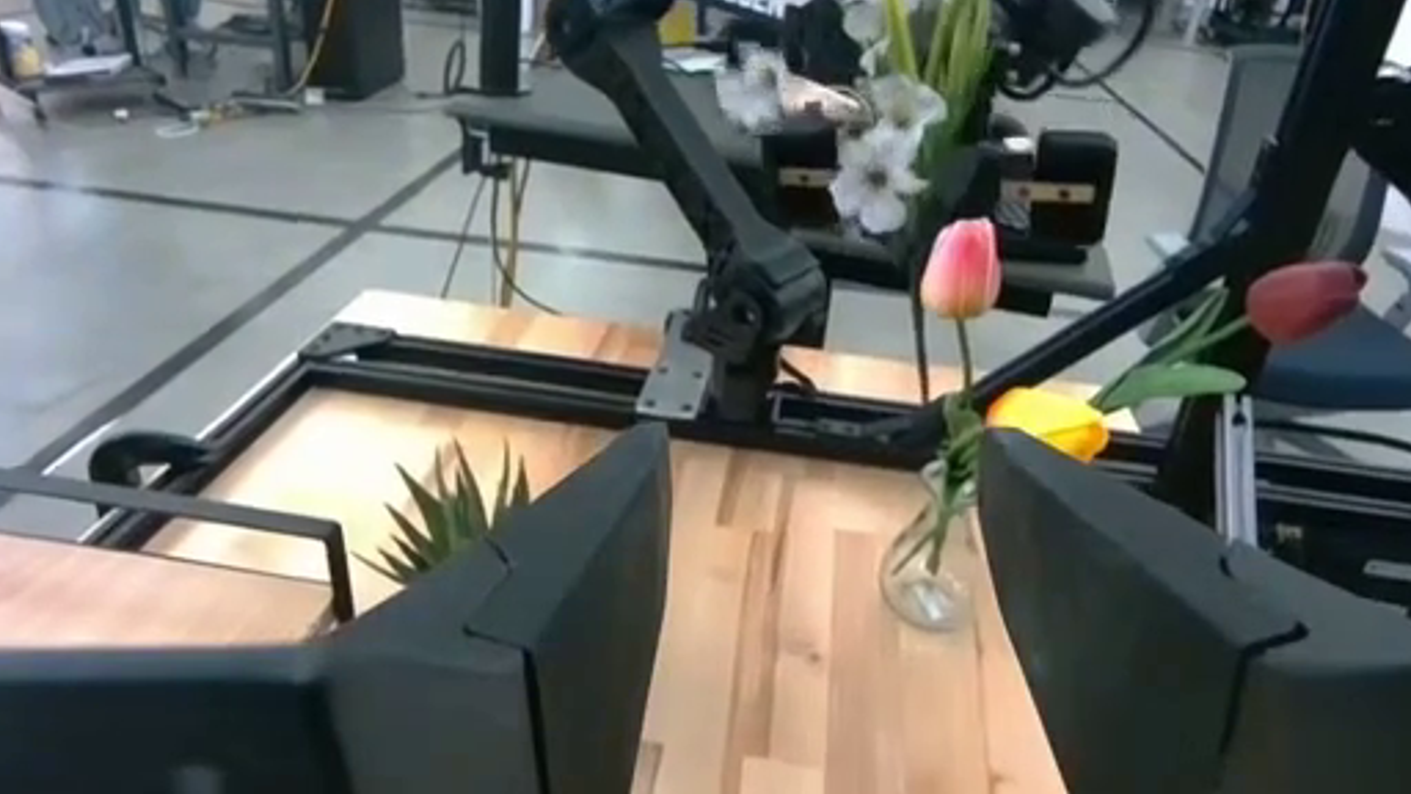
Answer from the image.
What is the Euclidean distance between the bloom @ 963,274 and the dark red tulip @ 1304,296?
(A) 14.8cm
(B) 8.3cm

A

I'm curious how wide the dark red tulip is.
(A) 6.6cm
(B) 3.0cm

B

